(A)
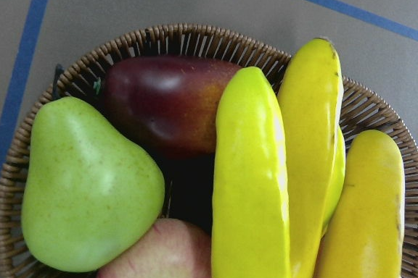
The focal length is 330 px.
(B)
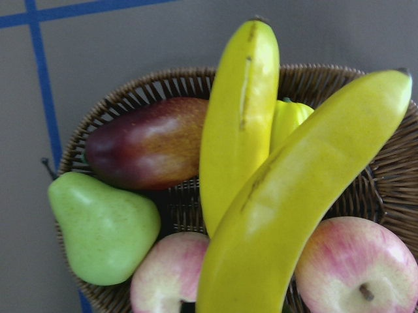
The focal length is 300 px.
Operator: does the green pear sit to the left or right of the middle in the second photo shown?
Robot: left
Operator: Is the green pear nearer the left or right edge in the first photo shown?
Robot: left
